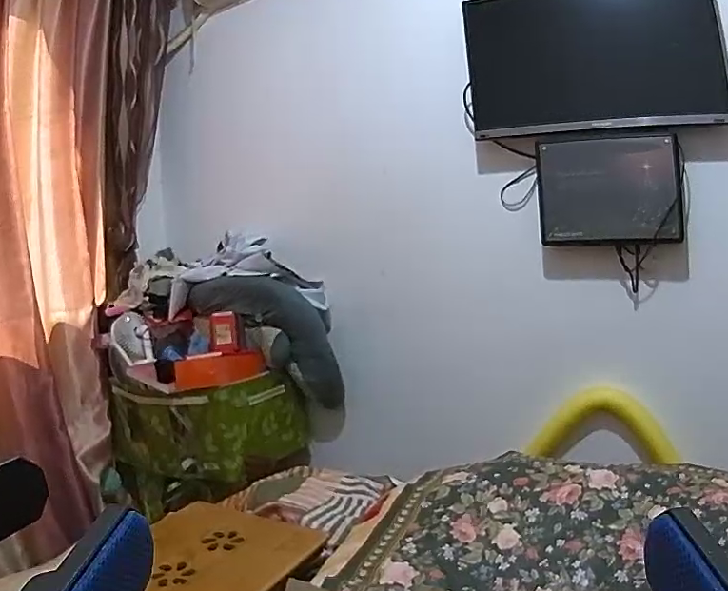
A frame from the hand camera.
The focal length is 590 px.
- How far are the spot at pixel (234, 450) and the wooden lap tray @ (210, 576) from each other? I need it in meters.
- 0.85m
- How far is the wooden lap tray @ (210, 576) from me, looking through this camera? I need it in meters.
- 0.86m
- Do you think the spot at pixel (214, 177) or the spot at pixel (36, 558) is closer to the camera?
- the spot at pixel (36, 558)
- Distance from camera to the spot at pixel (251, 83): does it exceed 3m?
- no
